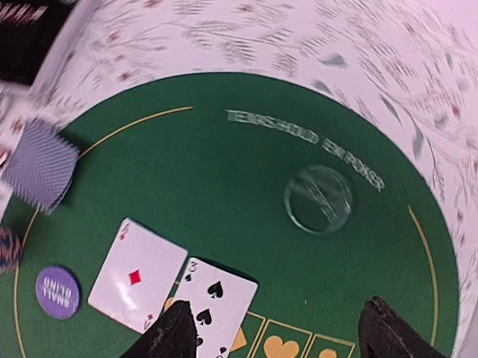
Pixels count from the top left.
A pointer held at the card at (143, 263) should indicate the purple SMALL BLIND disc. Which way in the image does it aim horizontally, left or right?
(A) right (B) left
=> B
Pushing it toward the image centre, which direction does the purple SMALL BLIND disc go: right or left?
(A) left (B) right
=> B
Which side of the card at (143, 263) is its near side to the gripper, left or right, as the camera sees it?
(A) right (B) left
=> A
